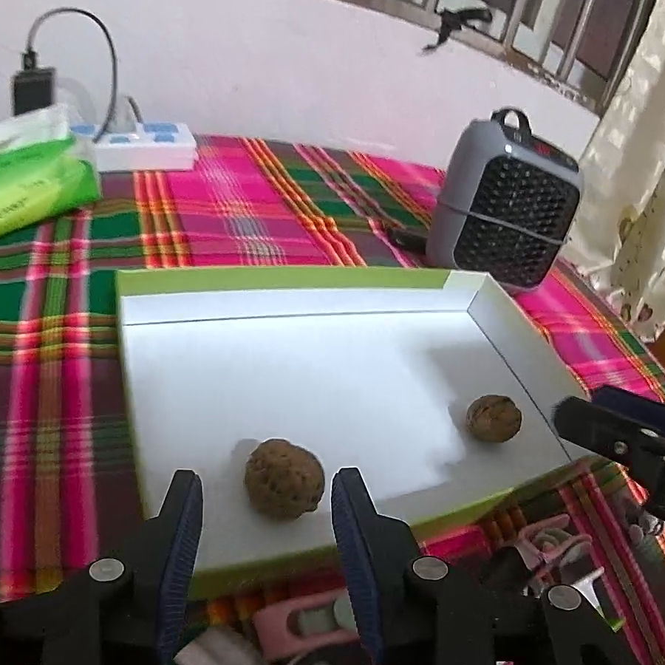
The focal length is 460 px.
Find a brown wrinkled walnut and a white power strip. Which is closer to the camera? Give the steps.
Brown wrinkled walnut: at (284, 476), depth ≈ 15.8 cm
White power strip: at (157, 145), depth ≈ 36.6 cm
Compare the depths: 15.8 < 36.6
Closer to the camera: brown wrinkled walnut
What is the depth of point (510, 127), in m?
0.260
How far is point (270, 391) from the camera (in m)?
0.219
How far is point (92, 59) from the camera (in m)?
0.404
